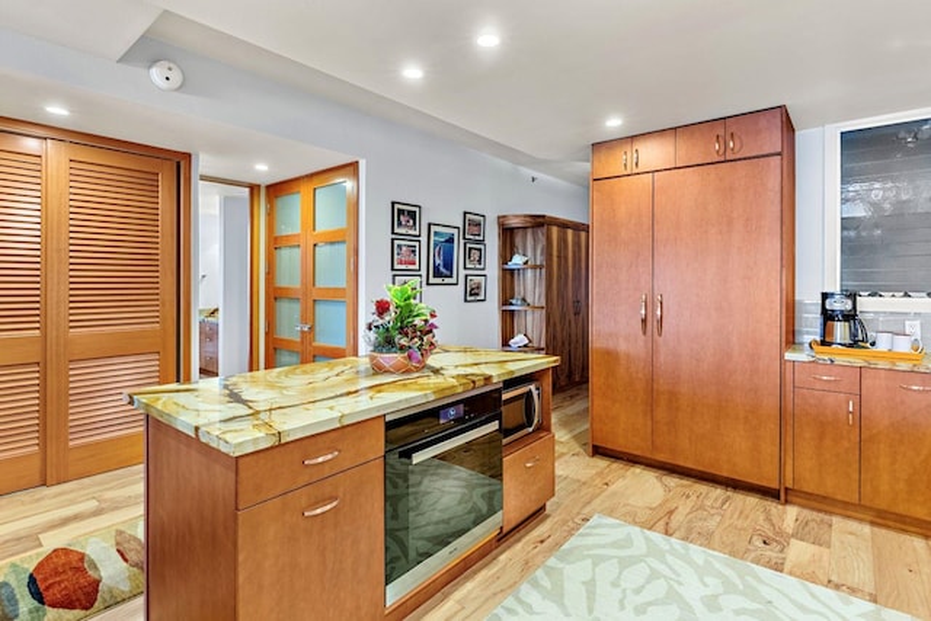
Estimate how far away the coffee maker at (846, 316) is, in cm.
293.8
